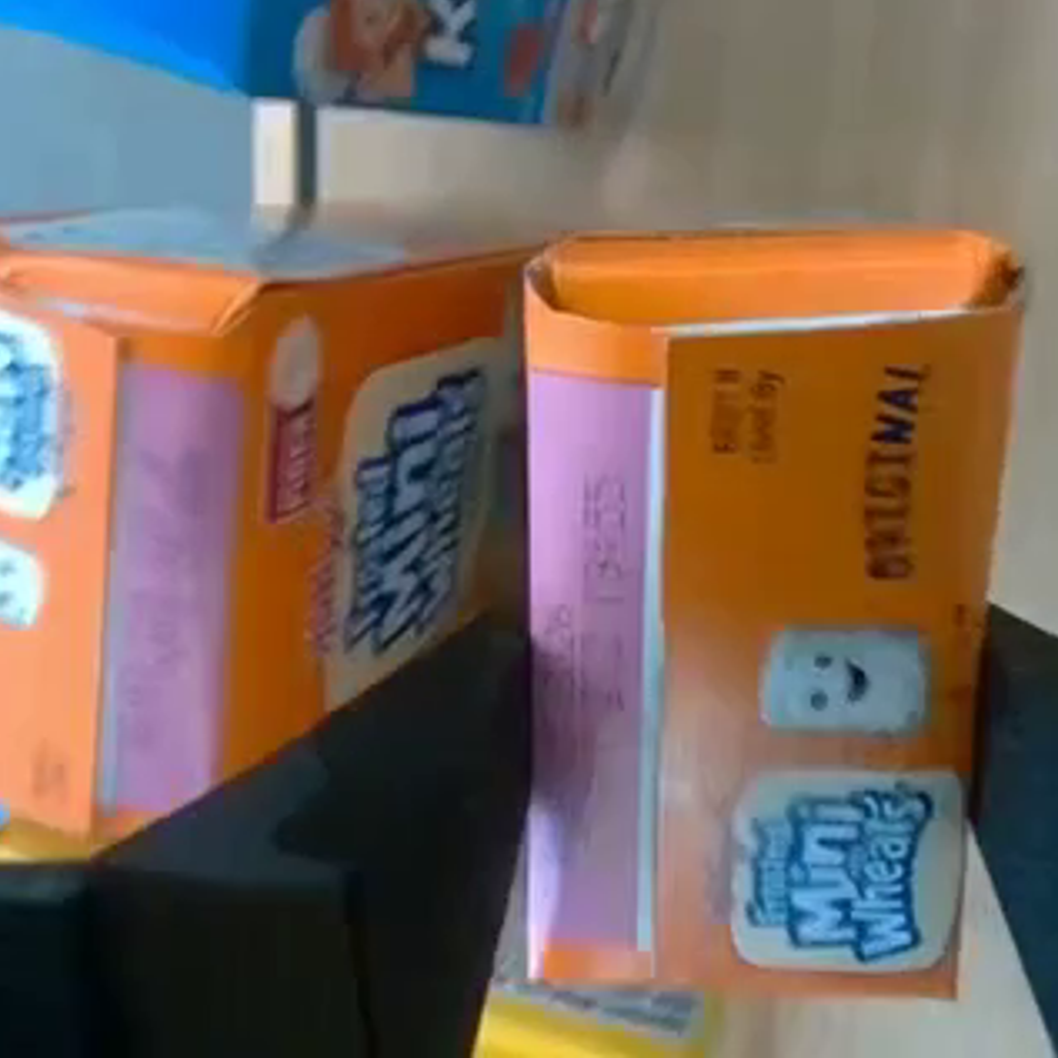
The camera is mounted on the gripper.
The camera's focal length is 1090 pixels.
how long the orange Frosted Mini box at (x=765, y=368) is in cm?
6.7
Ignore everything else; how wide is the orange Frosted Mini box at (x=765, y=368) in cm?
3.8
